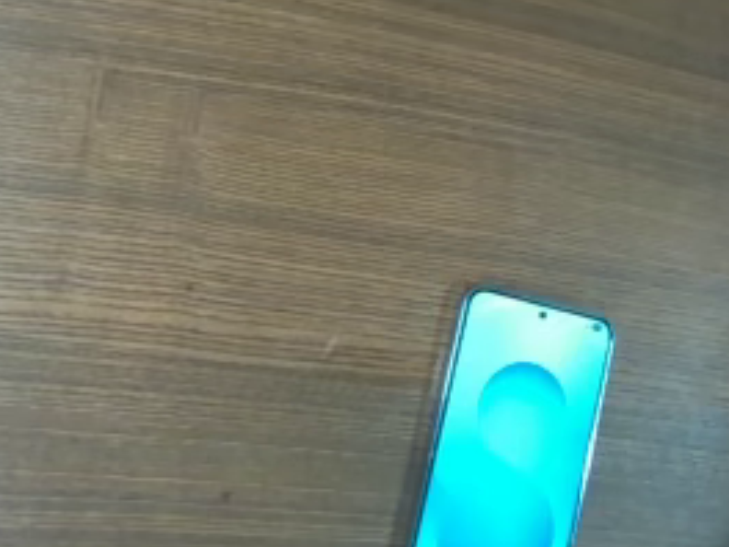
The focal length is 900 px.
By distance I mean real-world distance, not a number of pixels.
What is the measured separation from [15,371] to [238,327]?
0.267 ft

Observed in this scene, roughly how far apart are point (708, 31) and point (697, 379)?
163mm

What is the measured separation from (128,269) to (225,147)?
59 millimetres

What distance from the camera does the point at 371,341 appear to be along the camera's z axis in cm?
36.5

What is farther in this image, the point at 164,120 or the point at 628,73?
the point at 628,73

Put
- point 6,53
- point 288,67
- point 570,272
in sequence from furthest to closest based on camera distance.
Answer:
point 570,272 > point 288,67 > point 6,53

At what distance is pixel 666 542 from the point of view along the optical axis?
40.2 centimetres

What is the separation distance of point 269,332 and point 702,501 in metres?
0.21

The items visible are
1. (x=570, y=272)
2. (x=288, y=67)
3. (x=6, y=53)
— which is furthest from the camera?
(x=570, y=272)

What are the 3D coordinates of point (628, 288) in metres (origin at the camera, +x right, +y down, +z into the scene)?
(0.118, 0.006, 0.398)

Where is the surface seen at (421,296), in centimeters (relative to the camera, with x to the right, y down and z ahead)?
(2.3, 0.9, 37.1)

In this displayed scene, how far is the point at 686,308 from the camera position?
0.41 metres

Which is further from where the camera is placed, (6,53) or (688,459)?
(688,459)

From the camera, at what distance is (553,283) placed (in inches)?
15.28

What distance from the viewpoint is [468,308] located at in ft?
1.21

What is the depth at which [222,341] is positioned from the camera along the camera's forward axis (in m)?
0.35

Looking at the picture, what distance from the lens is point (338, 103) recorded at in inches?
14.26

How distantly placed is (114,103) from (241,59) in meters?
0.05

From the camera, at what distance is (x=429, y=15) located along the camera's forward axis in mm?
373

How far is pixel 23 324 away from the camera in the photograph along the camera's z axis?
0.33m

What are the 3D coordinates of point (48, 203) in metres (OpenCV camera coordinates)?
(-0.116, -0.026, 0.331)

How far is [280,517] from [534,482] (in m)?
0.10
